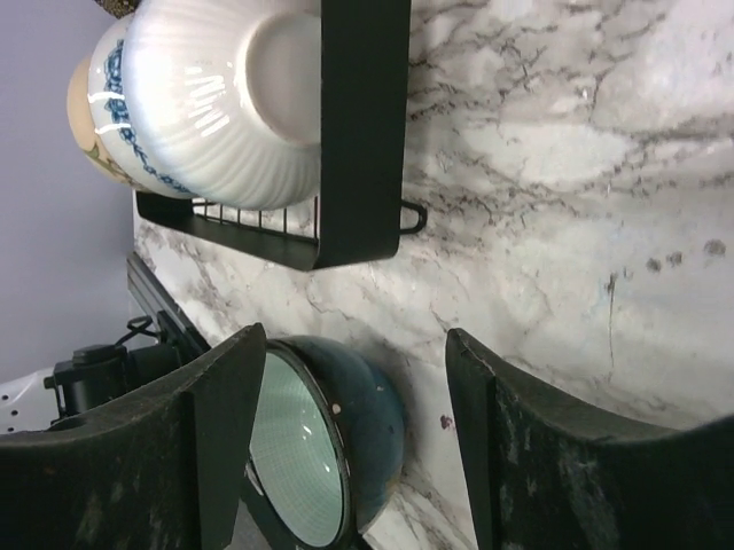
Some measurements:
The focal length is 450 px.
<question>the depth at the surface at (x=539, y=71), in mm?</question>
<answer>183 millimetres</answer>
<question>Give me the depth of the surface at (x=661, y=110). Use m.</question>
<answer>0.153 metres</answer>
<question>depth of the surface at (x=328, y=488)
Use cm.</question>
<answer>27.3 centimetres</answer>
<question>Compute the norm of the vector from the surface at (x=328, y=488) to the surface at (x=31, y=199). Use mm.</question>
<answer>669 millimetres</answer>
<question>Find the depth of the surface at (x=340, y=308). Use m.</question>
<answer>0.314 metres</answer>
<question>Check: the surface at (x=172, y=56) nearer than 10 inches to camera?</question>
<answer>Yes</answer>
